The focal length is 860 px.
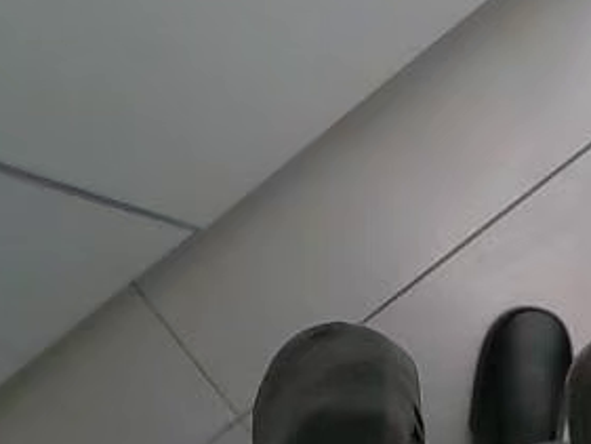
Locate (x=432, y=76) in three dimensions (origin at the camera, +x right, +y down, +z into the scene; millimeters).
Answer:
(100, -105, 633)

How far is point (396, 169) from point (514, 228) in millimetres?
96

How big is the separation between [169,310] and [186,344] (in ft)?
0.092

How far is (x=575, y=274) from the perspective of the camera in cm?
60.8

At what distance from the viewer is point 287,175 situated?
650 mm

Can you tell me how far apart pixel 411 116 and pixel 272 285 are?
0.526ft

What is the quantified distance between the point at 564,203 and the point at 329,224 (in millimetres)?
174

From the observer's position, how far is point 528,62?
62.2 cm

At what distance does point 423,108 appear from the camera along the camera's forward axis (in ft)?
2.075

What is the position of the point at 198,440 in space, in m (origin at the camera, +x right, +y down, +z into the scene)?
(-0.073, 0.166, 0.655)

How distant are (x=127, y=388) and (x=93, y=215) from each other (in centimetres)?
23.2

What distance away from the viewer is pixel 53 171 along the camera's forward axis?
0.404 meters

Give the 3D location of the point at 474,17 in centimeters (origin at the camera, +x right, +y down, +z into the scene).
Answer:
(13.0, -14.8, 63.2)

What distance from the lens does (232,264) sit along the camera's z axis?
65.4 cm

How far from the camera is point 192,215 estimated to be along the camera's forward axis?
1.906 feet

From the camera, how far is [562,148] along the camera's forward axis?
0.614 metres

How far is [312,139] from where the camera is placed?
0.598 m
